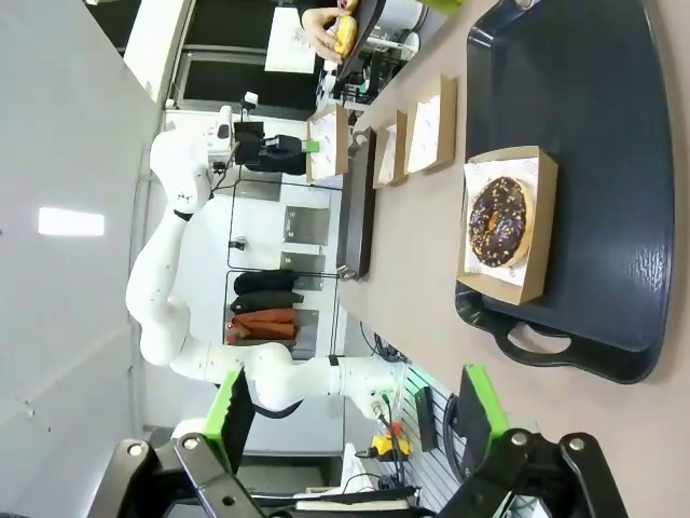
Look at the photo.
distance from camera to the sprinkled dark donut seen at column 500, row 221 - 37.1cm
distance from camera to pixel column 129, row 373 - 358.8cm
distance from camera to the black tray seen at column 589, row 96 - 27.8cm
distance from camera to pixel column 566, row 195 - 31.5cm
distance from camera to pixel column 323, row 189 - 454.6cm
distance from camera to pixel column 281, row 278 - 422.2cm
